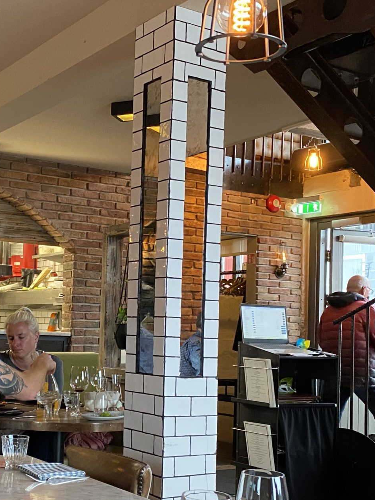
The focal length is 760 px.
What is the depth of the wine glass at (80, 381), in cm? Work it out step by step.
Endpoints: (79, 366), (79, 393)
Real span ≈ 16.5 cm
Span in pixels = 393 - 366 = 27 px
Depth = focal length × real span / span in pixels = 760 × 16.5 / 27 = 464.4 cm
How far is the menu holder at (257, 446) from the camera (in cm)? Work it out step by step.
Endpoints: (256, 422), (261, 468)
Real span ≈ 31.2 cm
Span in pixels = √((261 - 256)² + (468 - 422)²) = 46 px
Depth = focal length × real span / span in pixels = 760 × 31.2 / 46 = 515.5 cm
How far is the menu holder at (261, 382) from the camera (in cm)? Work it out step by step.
Endpoints: (265, 358), (270, 406)
Real span ≈ 32.8 cm
Span in pixels = √((270 - 265)² + (406 - 358)²) = 48 px
Depth = focal length × real span / span in pixels = 760 × 32.8 / 48 = 519.3 cm
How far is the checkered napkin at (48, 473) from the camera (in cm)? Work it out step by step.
Endpoints: (18, 466), (86, 477)
Real span ≈ 21.7 cm
Span in pixels = √((86 - 18)² + (477 - 466)²) = 69 px
Depth = focal length × real span / span in pixels = 760 × 21.7 / 69 = 239.0 cm
